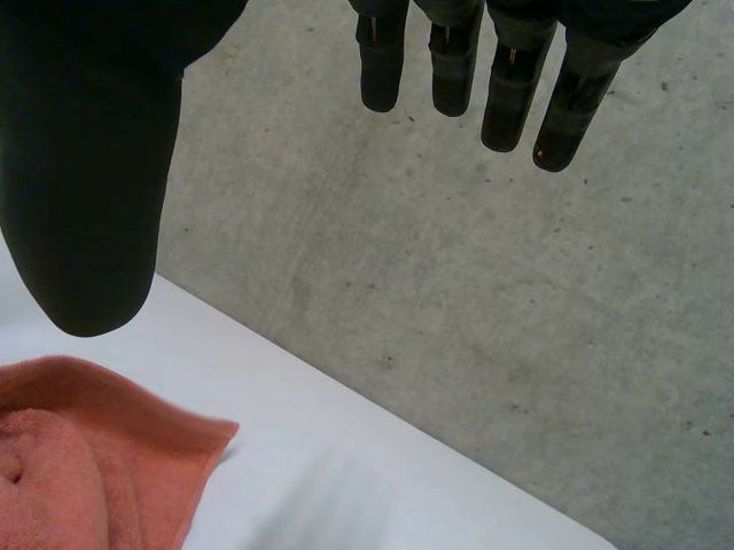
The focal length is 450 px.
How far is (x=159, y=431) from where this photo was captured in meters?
0.41

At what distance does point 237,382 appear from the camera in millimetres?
608

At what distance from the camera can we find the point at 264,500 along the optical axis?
0.44 metres

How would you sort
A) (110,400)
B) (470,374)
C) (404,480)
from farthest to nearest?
(470,374) → (404,480) → (110,400)

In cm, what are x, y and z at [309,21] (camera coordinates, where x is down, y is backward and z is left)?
(-39.5, -70.8, 8.5)

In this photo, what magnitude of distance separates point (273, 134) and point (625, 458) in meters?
0.73

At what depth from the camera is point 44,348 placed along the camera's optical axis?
19.42 inches

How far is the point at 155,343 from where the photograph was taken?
1.981ft

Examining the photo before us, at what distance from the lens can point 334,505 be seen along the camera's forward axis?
473mm

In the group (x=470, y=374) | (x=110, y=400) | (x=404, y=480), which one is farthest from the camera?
(x=470, y=374)

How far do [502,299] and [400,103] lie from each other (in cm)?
33.2

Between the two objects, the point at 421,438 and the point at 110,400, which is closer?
the point at 110,400

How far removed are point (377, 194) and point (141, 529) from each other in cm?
51.8

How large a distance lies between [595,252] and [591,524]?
40.7 cm

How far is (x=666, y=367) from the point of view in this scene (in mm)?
622

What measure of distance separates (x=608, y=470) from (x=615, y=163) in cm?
44.2

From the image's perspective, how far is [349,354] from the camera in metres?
0.74

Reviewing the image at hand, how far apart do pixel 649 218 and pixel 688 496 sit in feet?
1.30

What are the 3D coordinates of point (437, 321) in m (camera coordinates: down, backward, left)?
(0.078, -0.699, -0.115)

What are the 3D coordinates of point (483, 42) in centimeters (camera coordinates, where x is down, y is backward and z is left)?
(-32.7, -64.3, -17.3)

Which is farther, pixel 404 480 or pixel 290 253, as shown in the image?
pixel 290 253

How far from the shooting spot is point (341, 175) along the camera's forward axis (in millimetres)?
718
